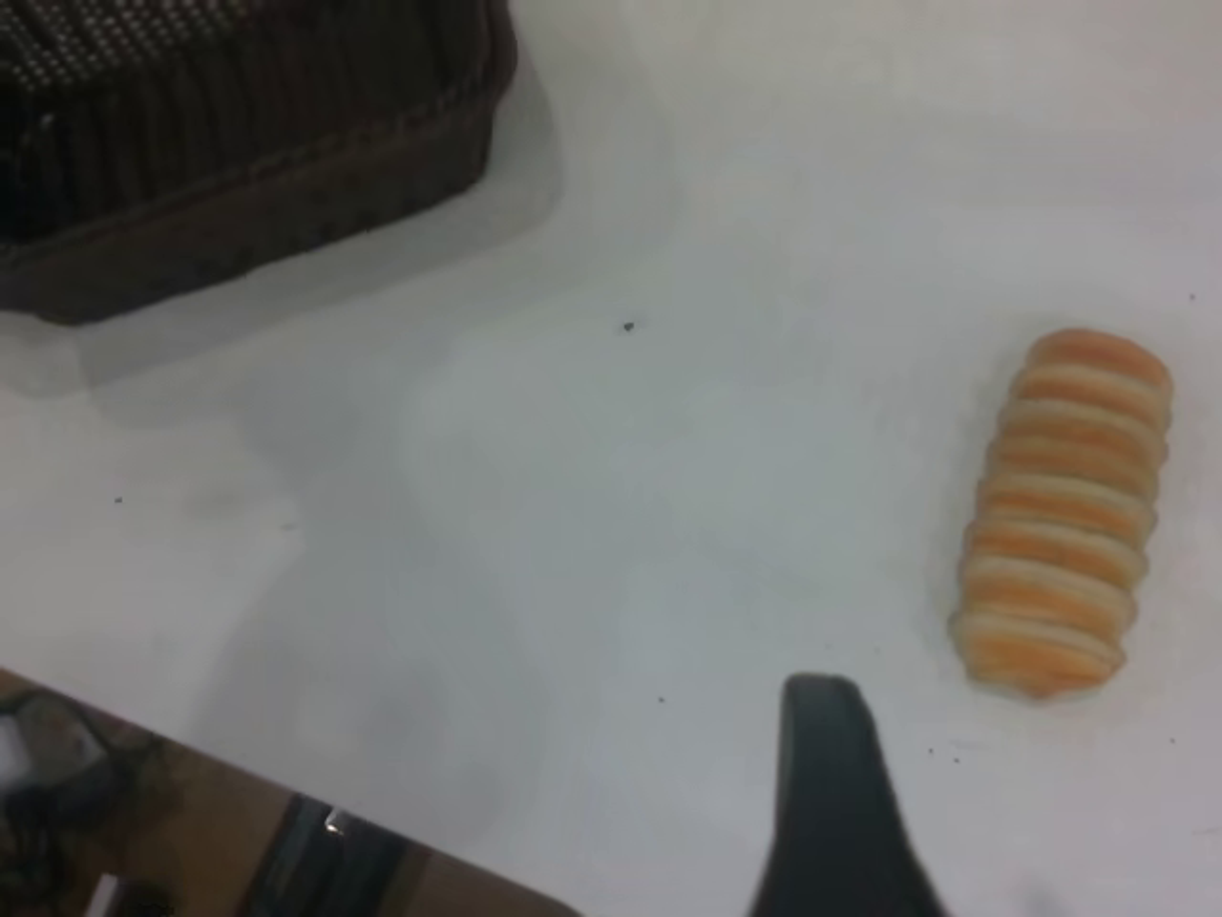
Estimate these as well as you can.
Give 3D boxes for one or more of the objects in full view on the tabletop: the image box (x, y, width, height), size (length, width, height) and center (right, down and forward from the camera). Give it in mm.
- bread roll: [951, 329, 221, 370]; [142, 61, 44]; [174, 23, 456] mm

